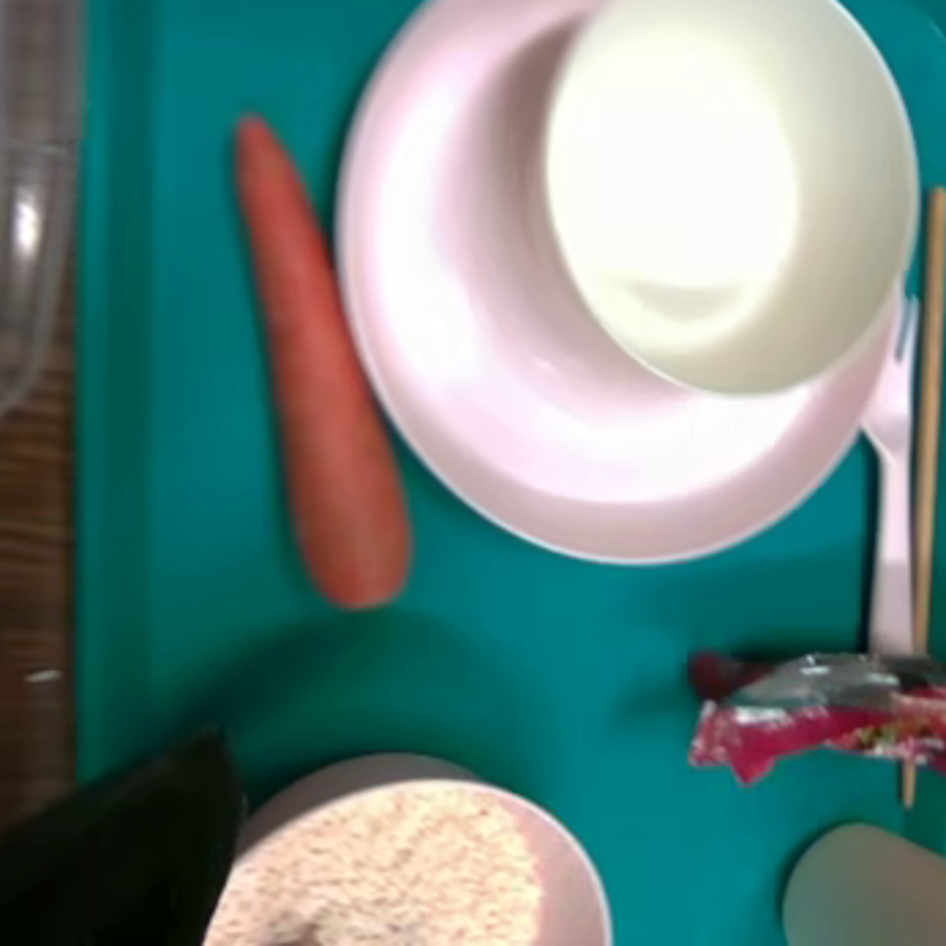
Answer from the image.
Question: Estimate how far the red shiny snack wrapper sits to the left or right of the gripper tips. Give it in inches. Digits only. Positive means right.
Answer: 3.4

Question: Still short of the white bowl located at (729, 140) after the jaws advance 5 inches straight ahead? True or false?
Answer: True

Question: Along the approach axis only, how far from the fingertips to the red shiny snack wrapper? Give it in inches. Digits only.
Answer: 5.6

Question: Is the gripper lined up with the white bowl located at (729, 140) to within 1 inch? True or false?
Answer: False

Question: fingertips to the pale pink plate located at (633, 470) under 10 inches? True or false?
Answer: True

